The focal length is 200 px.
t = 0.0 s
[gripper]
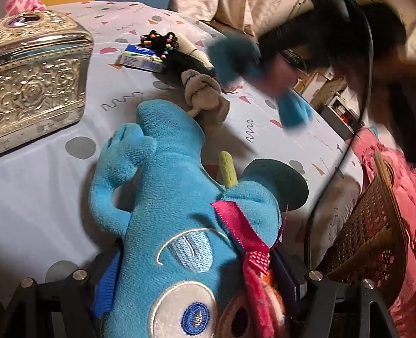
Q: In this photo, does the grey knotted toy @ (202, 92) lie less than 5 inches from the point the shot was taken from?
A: No
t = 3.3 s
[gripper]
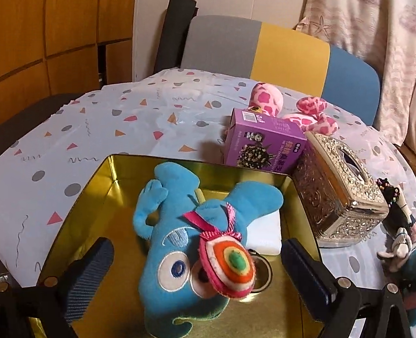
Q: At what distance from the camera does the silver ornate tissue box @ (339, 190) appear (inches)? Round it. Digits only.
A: 8
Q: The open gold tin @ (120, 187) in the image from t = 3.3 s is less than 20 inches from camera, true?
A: Yes
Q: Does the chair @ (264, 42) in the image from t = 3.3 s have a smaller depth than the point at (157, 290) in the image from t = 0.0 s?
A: No
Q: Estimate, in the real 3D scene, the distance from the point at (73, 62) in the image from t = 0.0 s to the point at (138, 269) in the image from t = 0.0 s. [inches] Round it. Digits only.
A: 6
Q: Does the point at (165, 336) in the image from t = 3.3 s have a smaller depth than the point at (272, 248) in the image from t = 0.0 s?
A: No
